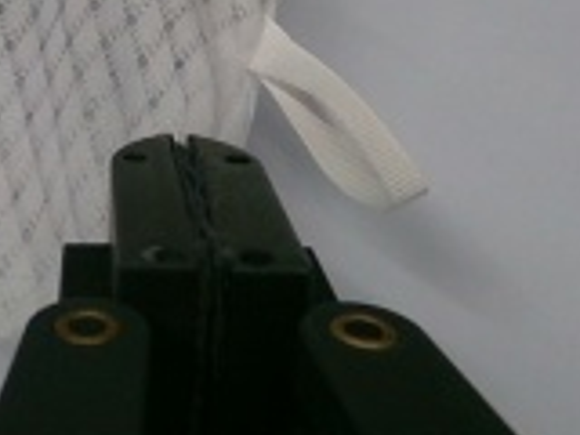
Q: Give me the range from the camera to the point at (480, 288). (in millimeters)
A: 170 millimeters
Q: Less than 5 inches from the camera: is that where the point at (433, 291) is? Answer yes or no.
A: No
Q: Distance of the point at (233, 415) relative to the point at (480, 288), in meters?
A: 0.099 meters
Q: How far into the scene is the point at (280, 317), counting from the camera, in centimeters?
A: 7.8 centimeters
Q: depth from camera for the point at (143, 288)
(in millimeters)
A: 75 millimeters
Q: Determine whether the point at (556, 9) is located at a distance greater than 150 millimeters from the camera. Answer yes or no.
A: Yes
